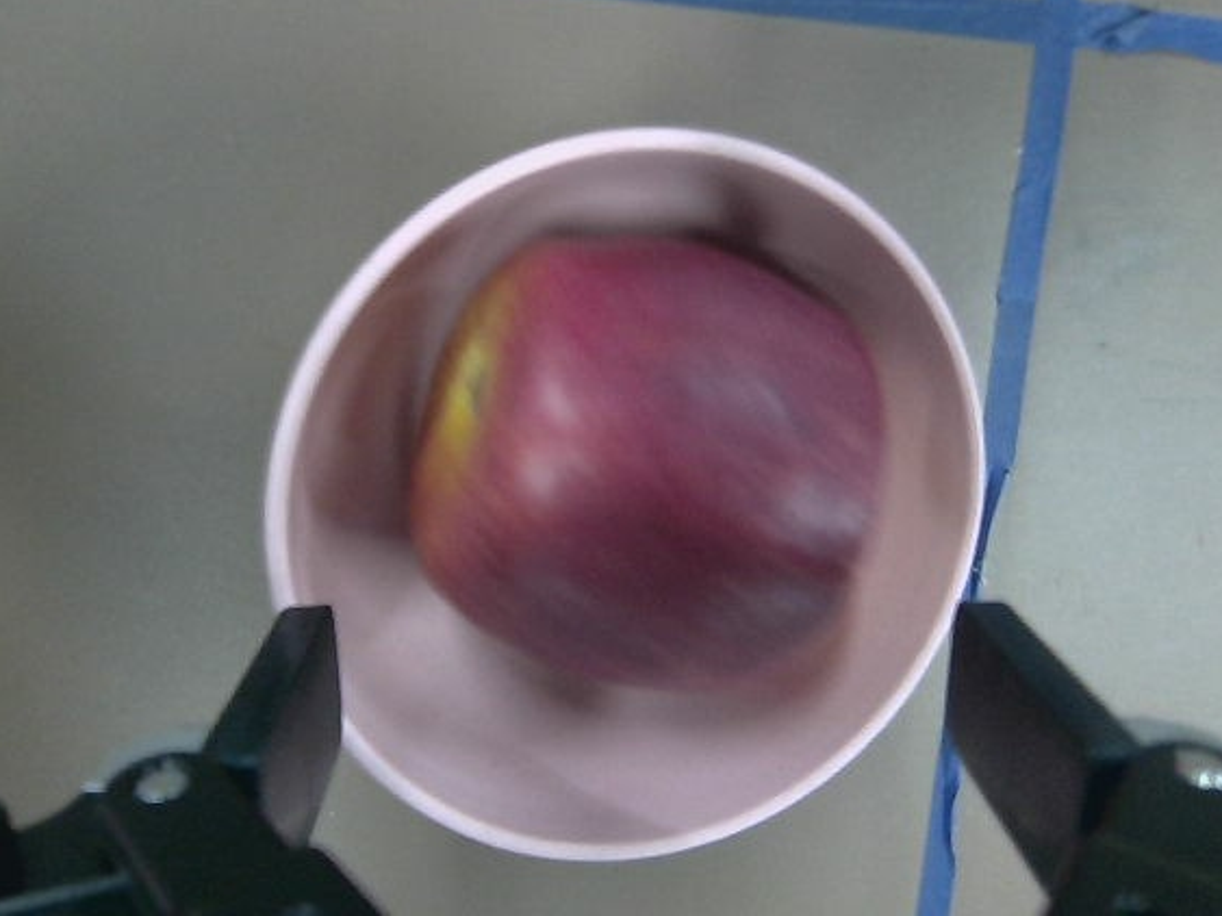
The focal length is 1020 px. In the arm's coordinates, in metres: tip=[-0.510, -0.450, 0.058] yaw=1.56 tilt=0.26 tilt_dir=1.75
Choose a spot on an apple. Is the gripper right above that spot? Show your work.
Apple: at (643, 487)
Spot straight below the gripper: (639, 637)
Gap right in the picture ≈ -0.001 m
Gap up in the picture ≈ 0.026 m
Picture right, in the arm's axes = (cos(yaw), sin(yaw)) = (cos(1.56), sin(1.56)) = (0.011, 1.000)
Picture up, in the arm's axes = (-sin(yaw), cos(yaw)) = (-1.000, 0.011)
Move = gap right × picture right + gap up × picture up = -0.001 × (0.011, 1.000) + 0.026 × (-1.000, 0.011) = (-0.026, -0.001) m
New position = tip + move = (-0.510, -0.450) + (-0.026, -0.001) = (-0.536, -0.451) m
Distance to move = √((-0.026)² + (-0.001)²) = 0.026 m
Lined up (within 0.02 m)? 0.026 ≥ 0.02, so no
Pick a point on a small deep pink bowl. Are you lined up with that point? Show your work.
Small deep pink bowl: at (528, 762)
Spot straight below the gripper: (639, 637)
Gap right in the picture ≈ -0.015 m
Gap up in the picture ≈ -0.030 m
Picture right, in the arm's axes = (cos(yaw), sin(yaw)) = (cos(1.56), sin(1.56)) = (0.011, 1.000)
Picture up, in the arm's axes = (-sin(yaw), cos(yaw)) = (-1.000, 0.011)
Move = gap right × picture right + gap up × picture up = -0.015 × (0.011, 1.000) + (-0.030) × (-1.000, 0.011) = (0.030, -0.015) m
New position = tip + move = (-0.510, -0.450) + (0.030, -0.015) = (-0.480, -0.465) m
Distance to move = √(0.030² + (-0.015)²) = 0.034 m
Lined up (within 0.02 m)? 0.034 ≥ 0.02, so no
